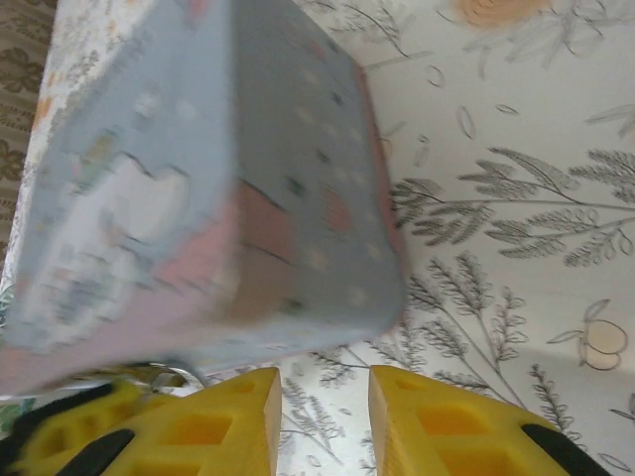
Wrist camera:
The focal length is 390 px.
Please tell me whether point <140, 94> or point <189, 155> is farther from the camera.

point <140, 94>

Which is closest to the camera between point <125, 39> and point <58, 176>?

point <58, 176>

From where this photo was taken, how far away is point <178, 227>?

9.9 cm

